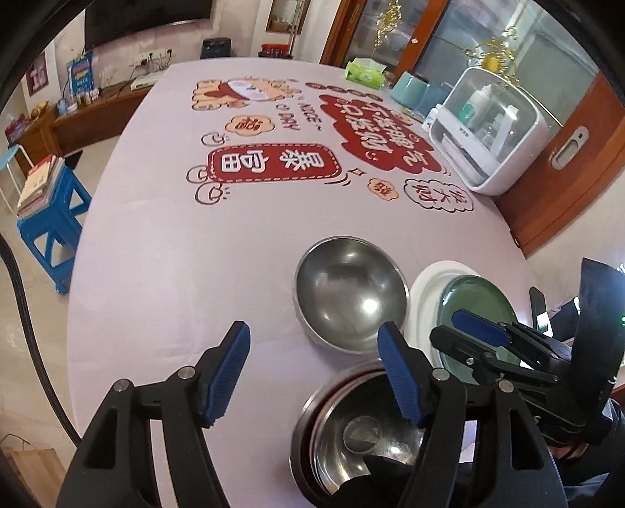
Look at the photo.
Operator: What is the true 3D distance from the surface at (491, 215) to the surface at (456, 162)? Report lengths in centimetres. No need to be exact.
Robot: 16
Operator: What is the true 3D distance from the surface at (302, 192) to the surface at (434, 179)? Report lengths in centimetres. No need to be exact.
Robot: 32
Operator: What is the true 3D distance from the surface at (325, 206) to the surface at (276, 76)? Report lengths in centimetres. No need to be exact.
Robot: 54
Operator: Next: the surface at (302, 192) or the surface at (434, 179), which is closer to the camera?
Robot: surface at (302, 192)
